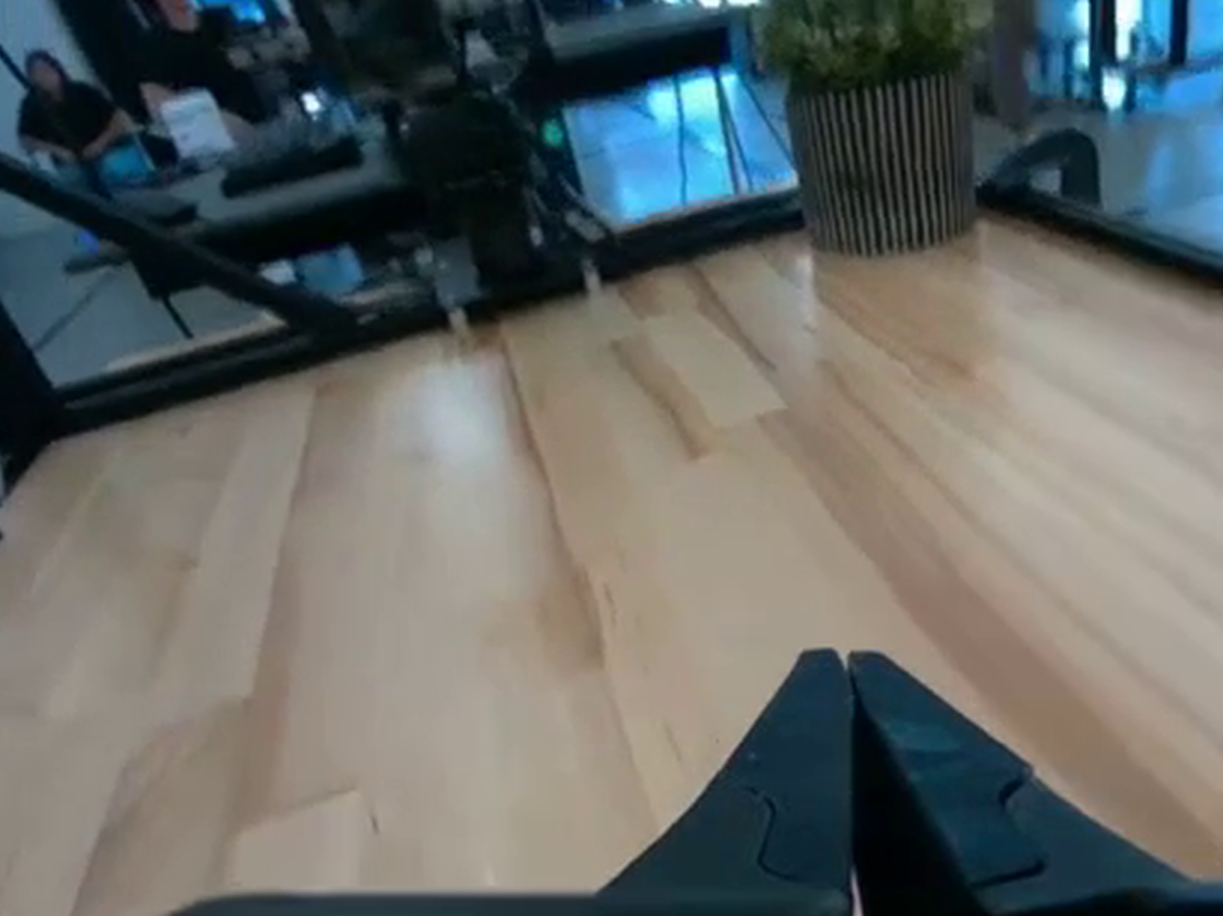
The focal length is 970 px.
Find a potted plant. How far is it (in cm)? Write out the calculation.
Pixel: (863, 37)
Endpoints: (788, 116), (970, 116)
Apparent size = 970 - 788 = 182 px
Actual size ≈ 12.8 cm
Distance = focal length × actual size / apparent size = 970 × 12.8 / 182 = 68.2 cm
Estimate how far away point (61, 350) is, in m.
0.889
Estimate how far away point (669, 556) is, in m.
0.419
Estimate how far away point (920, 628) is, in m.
0.348
